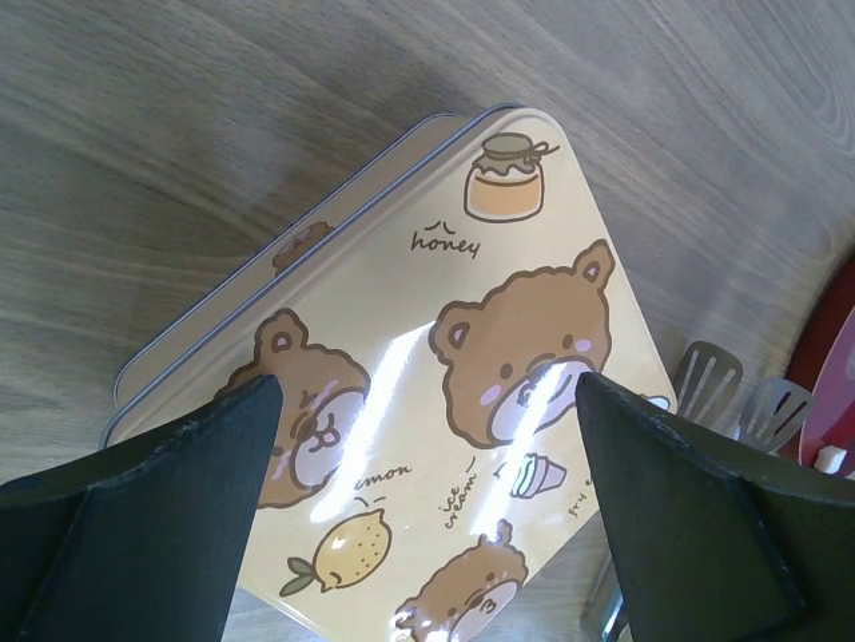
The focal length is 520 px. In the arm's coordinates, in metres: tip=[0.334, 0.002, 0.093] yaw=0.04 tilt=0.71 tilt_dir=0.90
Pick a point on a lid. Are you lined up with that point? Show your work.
Lid: pixel (429, 344)
Spot straight below the gripper: (393, 359)
Error right in the picture ≈ 0.013 m
Error up in the picture ≈ 0.002 m
Picture right, in the arm's axes = (cos(yaw), sin(yaw)) = (cos(0.04), sin(0.04)) = (0.999, 0.040)
Picture up, in the arm's axes = (-sin(yaw), cos(yaw)) = (-0.040, 0.999)
Move = error right * picture right + error up * picture up = 0.013 * (0.999, 0.040) + 0.002 * (-0.040, 0.999) = (0.013, 0.003) m
Goal = tip + move = (0.334, 0.002) + (0.013, 0.003) = (0.347, 0.005) m
Length of the move = sqrt(0.013^2 + 0.003^2) = 0.013 m
Lined up (within 0.02 m)? 0.013 < 0.02, so yes
